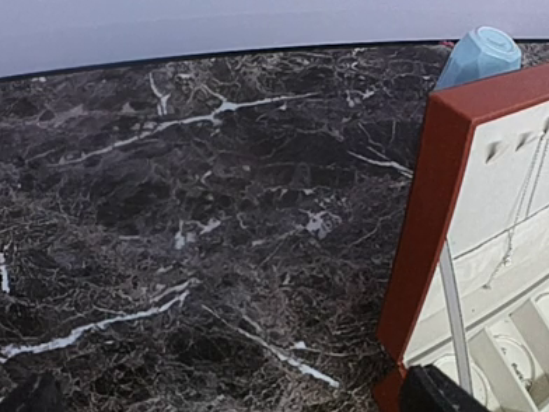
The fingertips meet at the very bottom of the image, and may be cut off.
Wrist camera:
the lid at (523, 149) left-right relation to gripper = right
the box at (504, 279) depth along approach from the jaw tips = 172 mm
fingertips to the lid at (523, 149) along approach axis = 149 mm
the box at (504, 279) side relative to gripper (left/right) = right
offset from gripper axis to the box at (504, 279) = right: 201 mm; down: 124 mm
